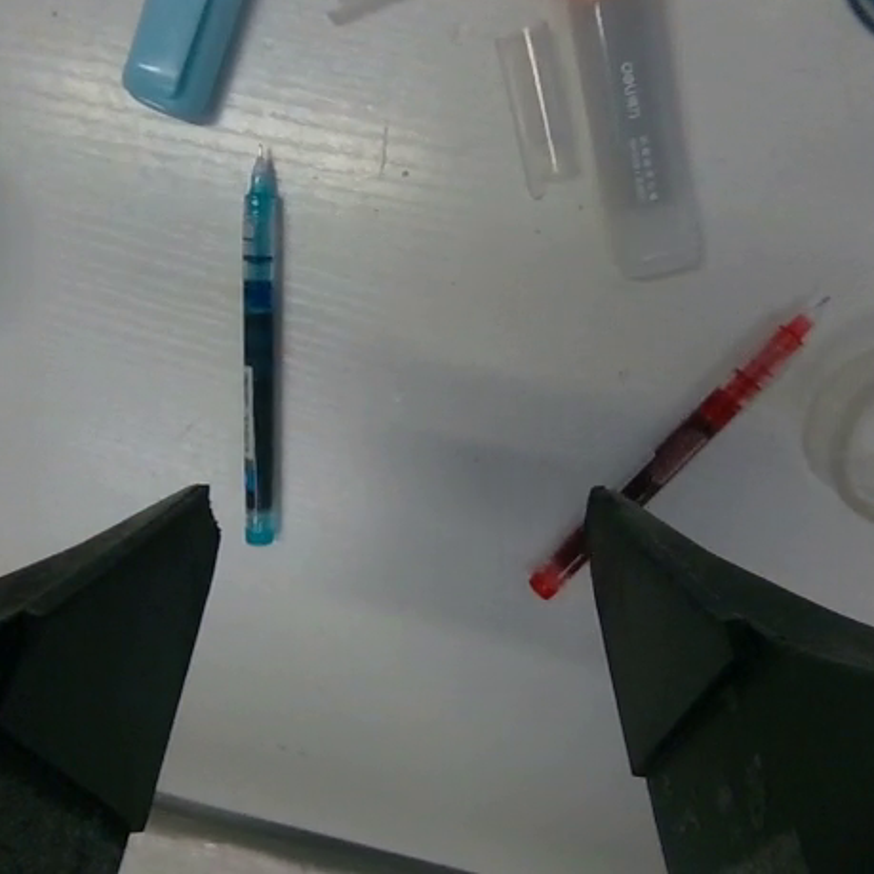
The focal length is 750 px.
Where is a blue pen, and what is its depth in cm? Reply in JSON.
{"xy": [261, 221], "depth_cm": 21.8}
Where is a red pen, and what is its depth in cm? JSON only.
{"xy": [730, 398], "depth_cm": 22.0}
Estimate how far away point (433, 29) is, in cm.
20.7
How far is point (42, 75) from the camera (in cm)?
21.7
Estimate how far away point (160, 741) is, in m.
0.12
